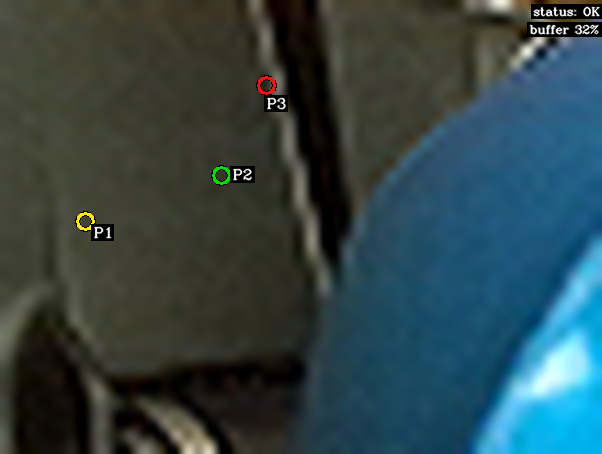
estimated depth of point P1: 20.6 in
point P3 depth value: 25.0 in
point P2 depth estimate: 23.2 in
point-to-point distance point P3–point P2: 3.0 in
